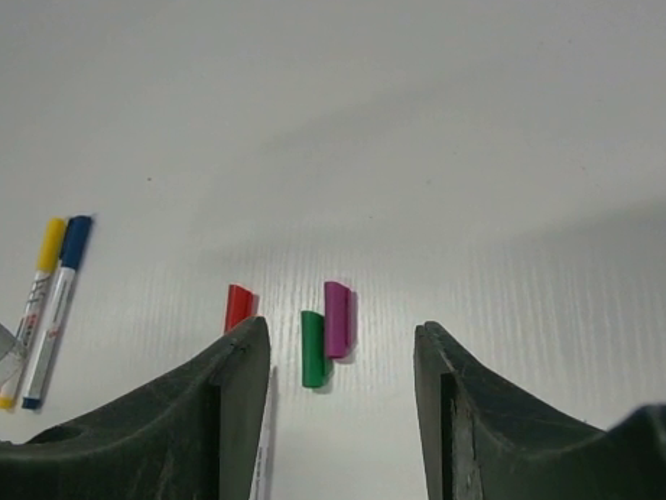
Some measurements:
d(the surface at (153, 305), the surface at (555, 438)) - 34 cm
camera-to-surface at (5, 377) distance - 23 cm
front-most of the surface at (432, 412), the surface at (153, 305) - the surface at (432, 412)
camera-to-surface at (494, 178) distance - 30 cm
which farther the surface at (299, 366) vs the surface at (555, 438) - the surface at (299, 366)
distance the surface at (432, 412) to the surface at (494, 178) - 21 cm
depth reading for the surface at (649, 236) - 26 cm
